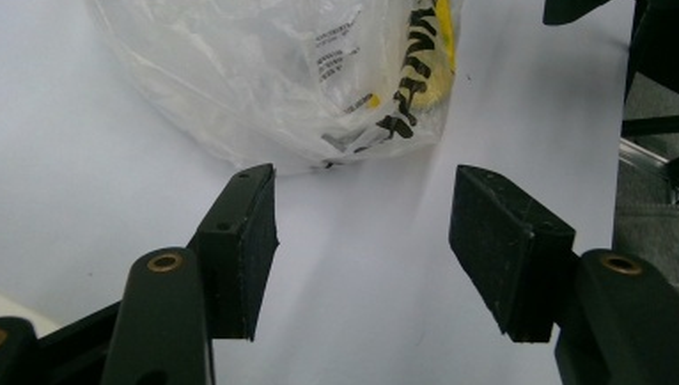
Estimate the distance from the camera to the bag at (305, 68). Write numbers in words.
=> One hundred ninety-seven millimetres
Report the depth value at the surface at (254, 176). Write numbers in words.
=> Ninety-eight millimetres
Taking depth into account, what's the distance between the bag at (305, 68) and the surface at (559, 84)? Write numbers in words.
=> Two hundred twelve millimetres
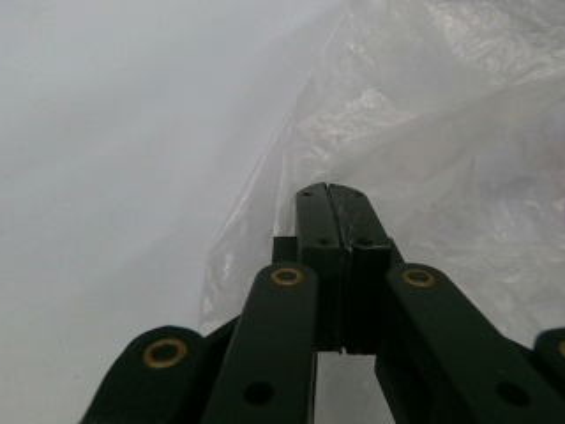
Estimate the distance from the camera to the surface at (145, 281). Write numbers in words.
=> One hundred seven millimetres
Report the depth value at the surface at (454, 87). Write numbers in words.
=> One hundred twenty-six millimetres
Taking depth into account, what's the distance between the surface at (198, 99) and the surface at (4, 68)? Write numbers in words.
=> Sixty-six millimetres
